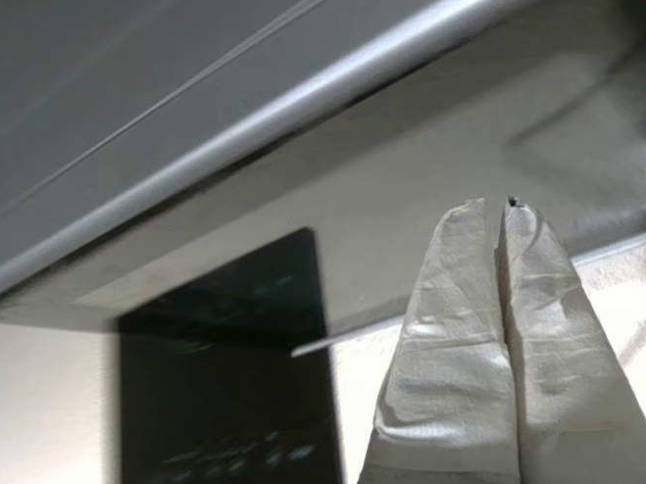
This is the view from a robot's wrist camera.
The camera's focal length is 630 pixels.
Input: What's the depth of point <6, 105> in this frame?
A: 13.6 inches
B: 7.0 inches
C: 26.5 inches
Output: A
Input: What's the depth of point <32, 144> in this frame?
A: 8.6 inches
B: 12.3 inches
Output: B
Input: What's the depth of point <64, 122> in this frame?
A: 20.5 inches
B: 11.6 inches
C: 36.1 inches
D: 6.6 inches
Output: B
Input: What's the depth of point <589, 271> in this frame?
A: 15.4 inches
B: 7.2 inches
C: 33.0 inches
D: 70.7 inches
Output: A
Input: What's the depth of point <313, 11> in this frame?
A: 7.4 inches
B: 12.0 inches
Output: A
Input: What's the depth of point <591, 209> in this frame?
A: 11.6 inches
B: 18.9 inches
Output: A
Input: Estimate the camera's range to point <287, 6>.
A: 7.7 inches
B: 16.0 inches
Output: A
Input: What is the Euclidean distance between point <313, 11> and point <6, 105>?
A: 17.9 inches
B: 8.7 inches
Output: B
